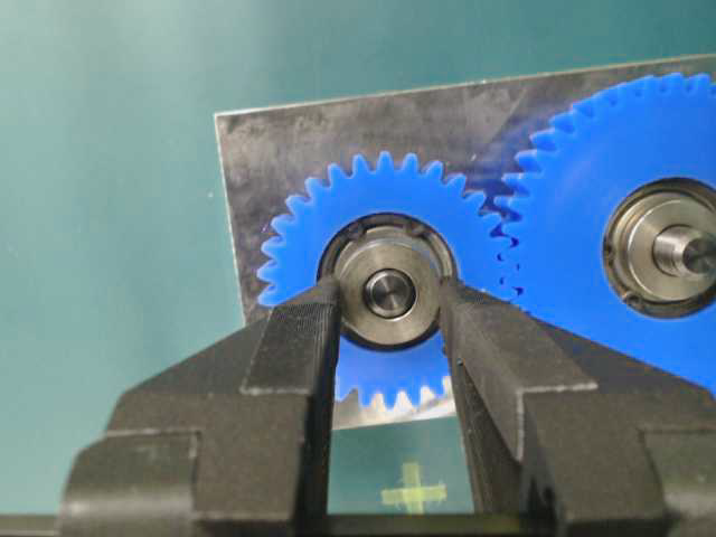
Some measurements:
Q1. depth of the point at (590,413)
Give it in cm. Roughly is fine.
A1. 9 cm

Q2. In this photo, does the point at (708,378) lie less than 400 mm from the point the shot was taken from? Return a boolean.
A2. True

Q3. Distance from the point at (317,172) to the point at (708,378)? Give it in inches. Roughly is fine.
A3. 5 in

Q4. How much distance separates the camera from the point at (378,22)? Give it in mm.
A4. 226 mm

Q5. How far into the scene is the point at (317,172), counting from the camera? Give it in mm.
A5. 210 mm

